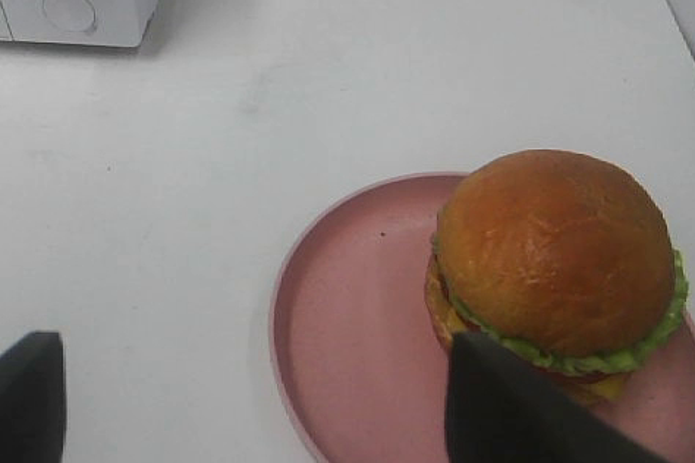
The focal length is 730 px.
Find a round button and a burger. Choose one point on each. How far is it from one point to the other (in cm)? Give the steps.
Round button: pixel (68, 8), depth ~ 49.7 cm
Burger: pixel (556, 263), depth ~ 27.8 cm
Difference across the image ~ 28.4 cm
Depth difference = 49.7 - 27.8 = 21.9 cm
Straight-line distance = sqrt(difference across the image**2 + depth difference**2) = sqrt(28.4**2 + 21.9**2) = 35.9 cm
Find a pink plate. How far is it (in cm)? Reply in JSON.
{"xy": [361, 362], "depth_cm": 37.2}
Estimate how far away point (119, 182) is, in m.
0.46
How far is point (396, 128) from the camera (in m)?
0.49
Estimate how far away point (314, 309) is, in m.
0.39
